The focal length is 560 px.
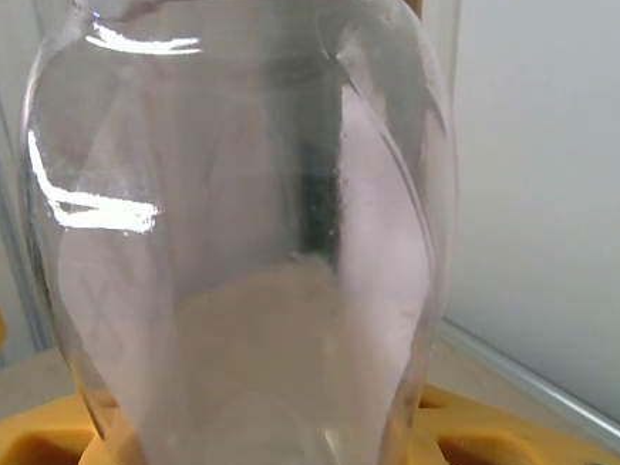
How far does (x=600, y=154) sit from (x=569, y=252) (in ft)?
0.446

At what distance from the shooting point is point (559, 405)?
711mm

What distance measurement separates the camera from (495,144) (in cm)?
75.9

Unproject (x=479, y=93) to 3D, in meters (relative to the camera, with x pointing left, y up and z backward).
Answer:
(-0.225, 0.186, -0.752)

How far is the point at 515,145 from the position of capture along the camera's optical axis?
0.737 m

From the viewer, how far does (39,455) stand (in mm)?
70

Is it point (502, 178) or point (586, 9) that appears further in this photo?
point (502, 178)

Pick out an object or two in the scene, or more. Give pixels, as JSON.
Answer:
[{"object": "clear bottle", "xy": [242, 285]}]

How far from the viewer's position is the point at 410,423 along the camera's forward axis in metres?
0.076

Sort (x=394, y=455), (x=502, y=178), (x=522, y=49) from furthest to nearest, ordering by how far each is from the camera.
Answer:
(x=502, y=178), (x=522, y=49), (x=394, y=455)

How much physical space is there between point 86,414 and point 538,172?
2.397 feet

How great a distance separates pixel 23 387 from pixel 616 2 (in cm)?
85.1

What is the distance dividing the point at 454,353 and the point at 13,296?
645 mm

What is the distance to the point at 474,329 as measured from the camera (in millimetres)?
908

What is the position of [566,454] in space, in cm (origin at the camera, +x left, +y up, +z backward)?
(-3.0, -2.6, -7.0)

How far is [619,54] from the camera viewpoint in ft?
1.970

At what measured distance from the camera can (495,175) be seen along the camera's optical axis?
77.6cm
